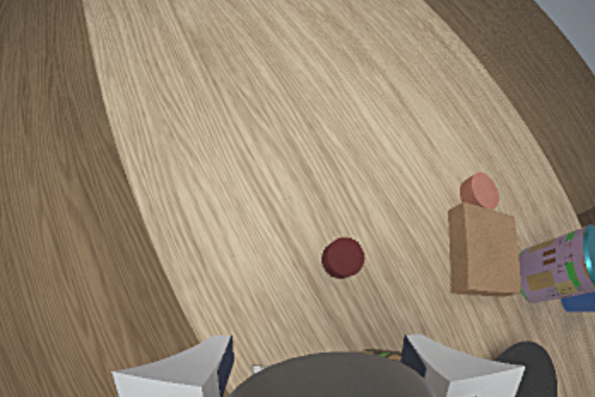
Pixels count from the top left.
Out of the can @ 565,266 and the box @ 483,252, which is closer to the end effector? the box
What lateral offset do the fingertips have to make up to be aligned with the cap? right: 2.9 cm
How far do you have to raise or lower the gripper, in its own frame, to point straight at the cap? up: 0.2 cm
